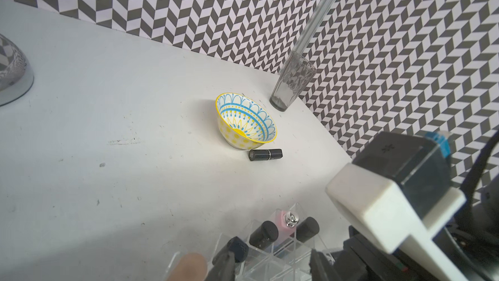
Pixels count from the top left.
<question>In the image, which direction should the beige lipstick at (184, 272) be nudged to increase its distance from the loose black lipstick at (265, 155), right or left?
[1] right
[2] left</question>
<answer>[2] left</answer>
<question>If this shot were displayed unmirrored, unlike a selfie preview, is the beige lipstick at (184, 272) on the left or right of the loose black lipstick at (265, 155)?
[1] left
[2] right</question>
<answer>[1] left</answer>
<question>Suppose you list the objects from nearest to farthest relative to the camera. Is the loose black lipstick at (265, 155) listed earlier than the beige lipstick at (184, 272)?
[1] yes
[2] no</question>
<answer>[2] no</answer>
